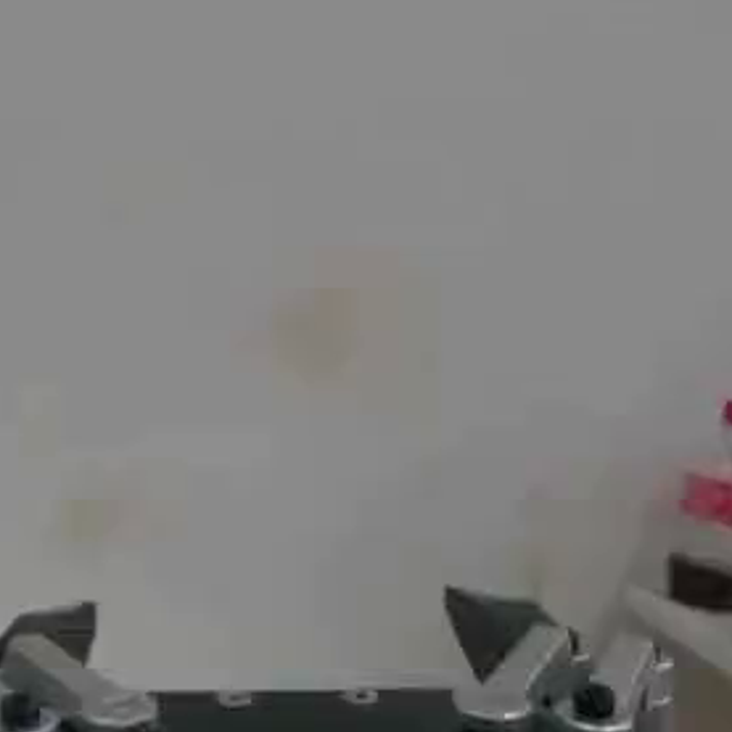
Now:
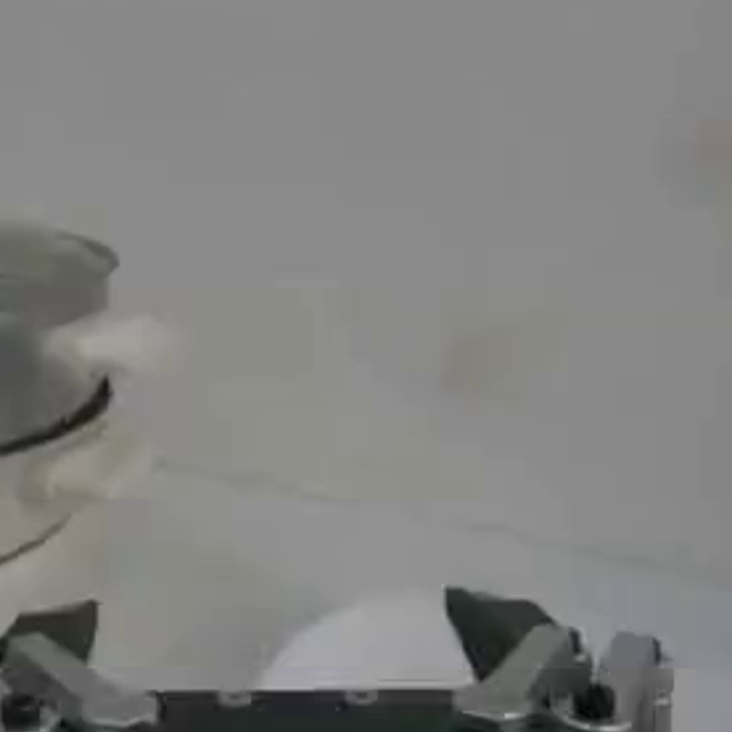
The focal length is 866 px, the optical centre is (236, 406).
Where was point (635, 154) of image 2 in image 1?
[221, 327]
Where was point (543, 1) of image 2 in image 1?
[136, 187]
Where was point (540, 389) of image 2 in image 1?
[148, 544]
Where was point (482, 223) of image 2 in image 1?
[88, 384]
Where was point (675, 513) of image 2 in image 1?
[277, 659]
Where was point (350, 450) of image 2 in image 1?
out of view
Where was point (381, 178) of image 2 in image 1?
out of view
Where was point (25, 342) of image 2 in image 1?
out of view
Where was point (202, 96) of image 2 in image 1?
out of view
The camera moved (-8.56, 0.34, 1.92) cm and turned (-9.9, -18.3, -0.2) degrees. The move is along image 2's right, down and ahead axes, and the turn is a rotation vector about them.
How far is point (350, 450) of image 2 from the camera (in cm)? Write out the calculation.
In image 1: out of view, so can't triangulate
Depth ≈ 73.2 cm
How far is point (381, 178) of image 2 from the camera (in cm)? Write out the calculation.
In image 1: out of view, so can't triangulate
Depth ≈ 66.7 cm
